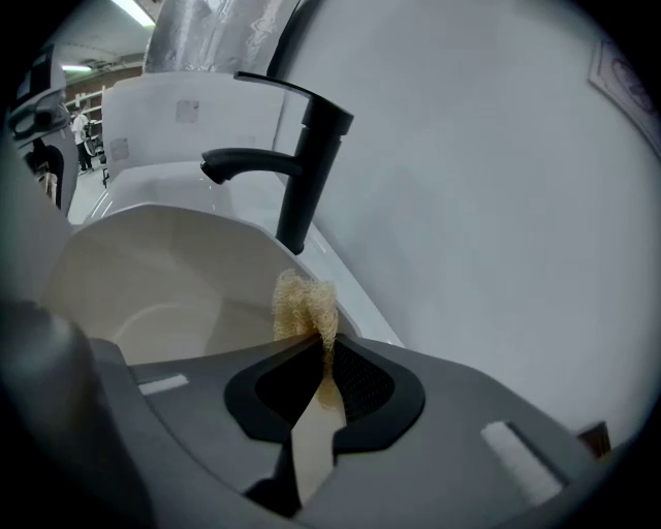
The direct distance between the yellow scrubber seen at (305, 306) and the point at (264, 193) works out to 276 millimetres.
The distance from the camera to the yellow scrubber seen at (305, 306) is 113 millimetres.
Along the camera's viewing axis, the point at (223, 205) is 251 millimetres out.
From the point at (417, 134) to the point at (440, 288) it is 175 millimetres.
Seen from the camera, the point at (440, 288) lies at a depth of 150 millimetres.
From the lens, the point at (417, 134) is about 134 millimetres away.
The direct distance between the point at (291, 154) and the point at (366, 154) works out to 231 millimetres.
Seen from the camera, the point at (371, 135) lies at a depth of 178 millimetres.
